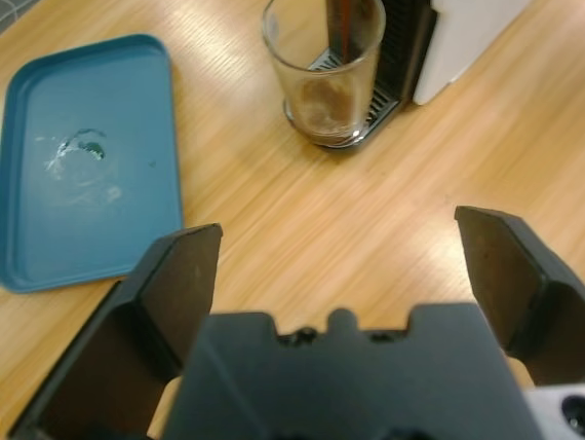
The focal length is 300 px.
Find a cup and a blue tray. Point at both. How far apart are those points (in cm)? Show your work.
Cup: pixel (332, 19), depth ≈ 23.3 cm
Blue tray: pixel (89, 188), depth ≈ 27.6 cm
Offset in the image plane ≈ 25.3 cm
Depth offset = 27.6 - 23.3 = 4.3 cm
Straight-line distance = √(offset in the image plane² + depth offset²) = √(25.3² + 4.3²) = 25.7 cm
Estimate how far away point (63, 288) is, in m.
0.259
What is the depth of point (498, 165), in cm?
27.3
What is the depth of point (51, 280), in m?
0.260
